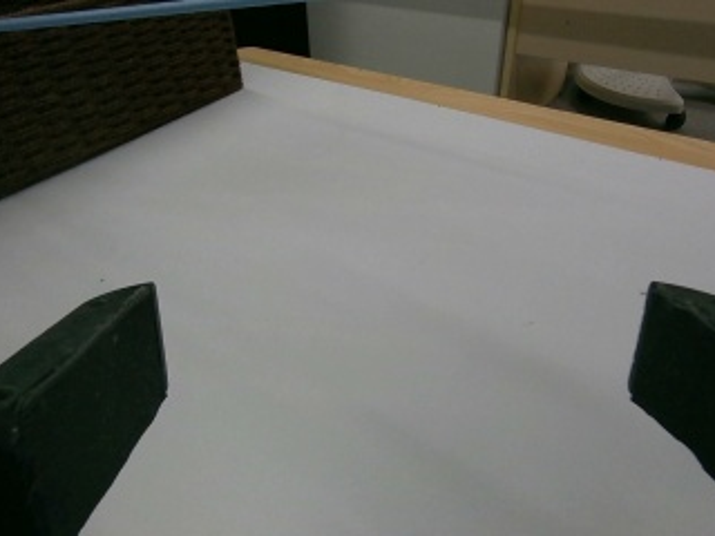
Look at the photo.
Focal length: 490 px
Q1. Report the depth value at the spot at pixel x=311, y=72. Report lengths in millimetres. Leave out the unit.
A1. 631

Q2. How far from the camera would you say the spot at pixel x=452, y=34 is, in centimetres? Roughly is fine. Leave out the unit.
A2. 146

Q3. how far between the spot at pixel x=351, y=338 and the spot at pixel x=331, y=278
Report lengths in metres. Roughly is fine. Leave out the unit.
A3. 0.05

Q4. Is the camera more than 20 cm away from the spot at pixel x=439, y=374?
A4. yes

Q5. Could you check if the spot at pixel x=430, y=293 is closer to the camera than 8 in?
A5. no

